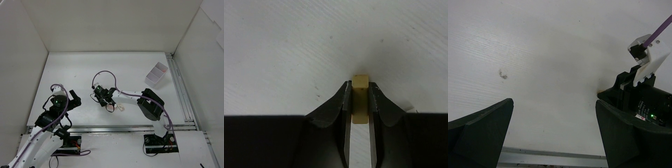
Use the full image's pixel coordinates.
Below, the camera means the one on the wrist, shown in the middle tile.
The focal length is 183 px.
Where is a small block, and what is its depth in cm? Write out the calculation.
Location: (360, 102)
Endpoints: (360, 74), (360, 123)
Span in pixels = 123 − 74 = 49 px
Physical span ≈ 3.8 cm
Distance from the camera = focal length × physical span / span in pixels = 183 × 3.8 / 49 = 14.2 cm
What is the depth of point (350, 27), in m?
0.142
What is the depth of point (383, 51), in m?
0.147
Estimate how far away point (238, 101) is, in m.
0.168
